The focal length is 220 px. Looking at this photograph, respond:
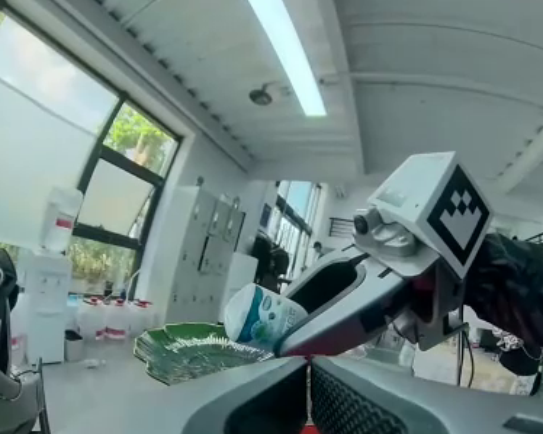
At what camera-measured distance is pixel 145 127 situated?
2.667m

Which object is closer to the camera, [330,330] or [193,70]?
[330,330]

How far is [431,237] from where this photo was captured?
117mm

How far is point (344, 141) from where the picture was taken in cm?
276.8

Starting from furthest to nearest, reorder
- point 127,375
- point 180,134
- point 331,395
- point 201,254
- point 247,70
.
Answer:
1. point 180,134
2. point 201,254
3. point 247,70
4. point 127,375
5. point 331,395

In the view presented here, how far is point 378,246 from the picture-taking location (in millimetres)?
163

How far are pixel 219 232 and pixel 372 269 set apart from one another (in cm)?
282.5

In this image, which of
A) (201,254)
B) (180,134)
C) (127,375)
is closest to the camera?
(127,375)

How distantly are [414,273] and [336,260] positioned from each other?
0.274ft

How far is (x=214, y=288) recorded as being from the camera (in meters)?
2.811

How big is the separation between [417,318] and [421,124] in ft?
8.529

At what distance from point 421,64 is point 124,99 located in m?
3.019

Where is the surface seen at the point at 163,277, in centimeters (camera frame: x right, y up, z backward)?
(-122.2, -64.9, -233.4)

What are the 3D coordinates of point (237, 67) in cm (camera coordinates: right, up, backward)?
(-38.3, 152.5, -209.0)

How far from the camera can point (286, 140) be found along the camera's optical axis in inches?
123.21

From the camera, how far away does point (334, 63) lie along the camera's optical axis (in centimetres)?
153.9

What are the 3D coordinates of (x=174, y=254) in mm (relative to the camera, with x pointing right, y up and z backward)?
(-1068, -394, -2358)

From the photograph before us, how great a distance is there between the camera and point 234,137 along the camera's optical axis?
338.4 centimetres

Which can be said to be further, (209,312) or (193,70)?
(209,312)

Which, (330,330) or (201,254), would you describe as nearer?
(330,330)

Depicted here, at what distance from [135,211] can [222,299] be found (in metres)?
1.648

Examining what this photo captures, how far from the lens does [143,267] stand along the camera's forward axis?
2552 mm

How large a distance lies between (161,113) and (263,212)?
247.1 cm
